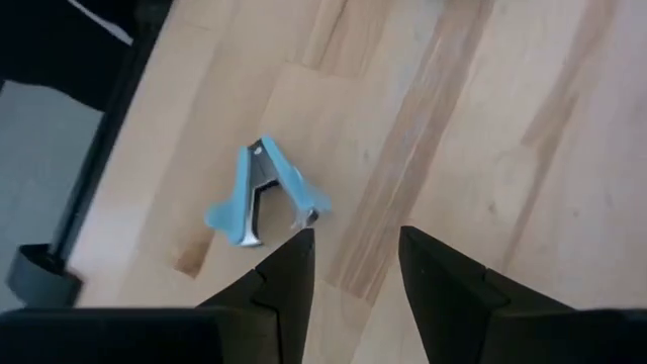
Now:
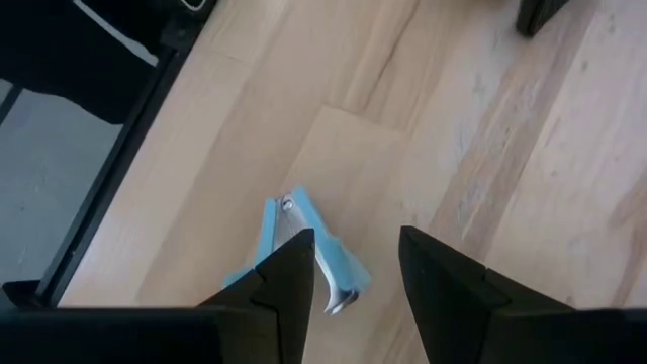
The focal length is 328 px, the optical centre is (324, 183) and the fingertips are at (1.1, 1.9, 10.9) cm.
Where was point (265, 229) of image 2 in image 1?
[239, 174]
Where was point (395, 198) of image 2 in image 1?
[349, 137]
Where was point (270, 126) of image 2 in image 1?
[240, 85]
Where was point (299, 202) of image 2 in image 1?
[268, 147]
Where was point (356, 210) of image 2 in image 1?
[317, 151]
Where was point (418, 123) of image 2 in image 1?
[366, 71]
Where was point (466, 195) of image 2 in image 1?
[409, 128]
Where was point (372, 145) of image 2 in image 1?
[328, 93]
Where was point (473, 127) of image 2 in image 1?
[413, 70]
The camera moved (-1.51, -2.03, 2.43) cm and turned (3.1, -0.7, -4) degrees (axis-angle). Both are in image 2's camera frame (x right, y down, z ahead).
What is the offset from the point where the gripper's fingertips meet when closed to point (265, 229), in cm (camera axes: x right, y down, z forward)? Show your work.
Same point in image 1: (239, 174)
Lens distortion: small
With the camera's turn undone = (239, 174) rotated by (-3.1, 0.7, 4) degrees = (244, 186)
Parallax in y = 186 - 229 = -43 px
Pixels from centre = 186 - 183 = 3 px
Depth = (focal length · move down - pixels from centre · move ahead) / parallax = (328 · (-2.03) - 3 · 2.43) / (-43) = (-665.84 - 7.29) / (-43) = -673.13 / (-43) = 15.7 cm
Right of the camera = (x - centre x) · depth / focal length = (265 - 324) · 15.7 / 328 = -2.8 cm
Down from the camera = (y - centre y) · depth / focal length = (229 - 183) · 15.7 / 328 = 2.2 cm
Offset = (right, down, depth) - fingertips = (-2.8, 2.2, 15.7) - (1.1, 1.9, 10.9) = (-3.9, 0.3, 4.8) cm
Would the fingertips close on that exact spot? no
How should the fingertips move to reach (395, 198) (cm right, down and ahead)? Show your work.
Same point in image 1: (349, 137)
Lens distortion: small
With the camera's turn undone = (349, 137) rotated by (-3.1, 0.7, 4) degrees = (355, 157)
Parallax in y = 157 - 198 = -41 px
Pixels from centre = 157 - 183 = -26 px
Depth = (focal length · move down - pixels from centre · move ahead) / parallax = (328 · (-2.03) - (-26) · 2.43) / (-41) = (-665.84 - (-63.18)) / (-41) = -602.66 / (-41) = 14.7 cm
Right of the camera = (x - centre x) · depth / focal length = (395 - 324) · 14.7 / 328 = 3.2 cm
Down from the camera = (y - centre y) · depth / focal length = (198 - 183) · 14.7 / 328 = 0.7 cm
Offset = (right, down, depth) - fingertips = (3.2, 0.7, 14.7) - (1.1, 1.9, 10.9) = (2.1, -1.2, 3.8) cm
Would the fingertips close on that exact spot? no
